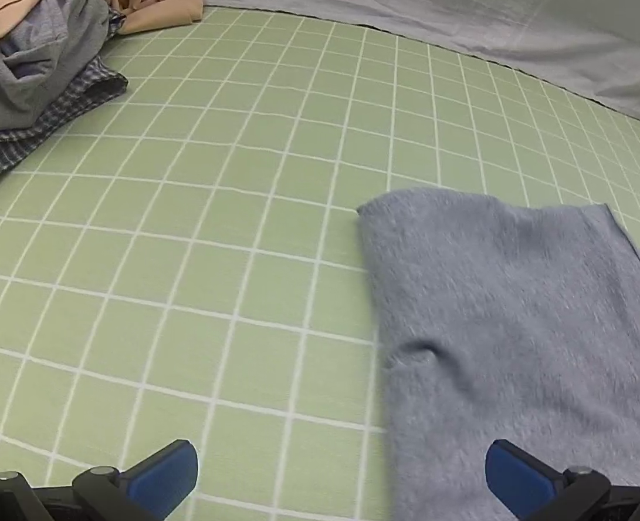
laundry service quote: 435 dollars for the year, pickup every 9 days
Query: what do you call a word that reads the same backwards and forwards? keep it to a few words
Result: a palindrome
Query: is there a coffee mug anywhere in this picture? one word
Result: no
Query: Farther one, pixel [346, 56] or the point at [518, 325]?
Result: pixel [346, 56]
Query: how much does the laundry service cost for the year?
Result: the laundry service costs 435 dollars for the year.
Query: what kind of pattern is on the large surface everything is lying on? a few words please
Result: white grid lines
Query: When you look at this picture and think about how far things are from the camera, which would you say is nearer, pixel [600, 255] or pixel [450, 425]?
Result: pixel [450, 425]
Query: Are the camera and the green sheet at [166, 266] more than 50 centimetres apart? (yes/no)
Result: no
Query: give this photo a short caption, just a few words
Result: gripper over fabric on green surface
